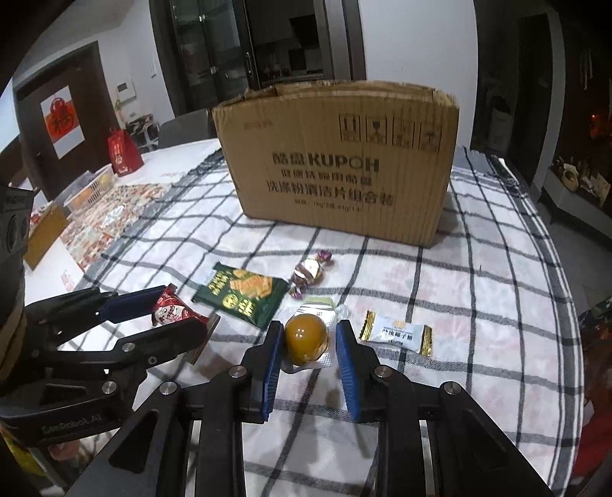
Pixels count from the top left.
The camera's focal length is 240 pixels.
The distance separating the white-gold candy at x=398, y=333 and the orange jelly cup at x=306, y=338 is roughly 86 millimetres.
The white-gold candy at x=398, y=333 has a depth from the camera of 165 millimetres.
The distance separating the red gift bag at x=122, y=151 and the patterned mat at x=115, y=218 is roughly 433 millimetres.
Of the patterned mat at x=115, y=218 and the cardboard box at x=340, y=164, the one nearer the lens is the cardboard box.
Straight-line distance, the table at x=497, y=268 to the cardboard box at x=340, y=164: 200 millimetres.
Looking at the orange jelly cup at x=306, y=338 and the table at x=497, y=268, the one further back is the table.
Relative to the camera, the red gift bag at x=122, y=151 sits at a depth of 597 millimetres.
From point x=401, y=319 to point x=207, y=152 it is 645 millimetres.
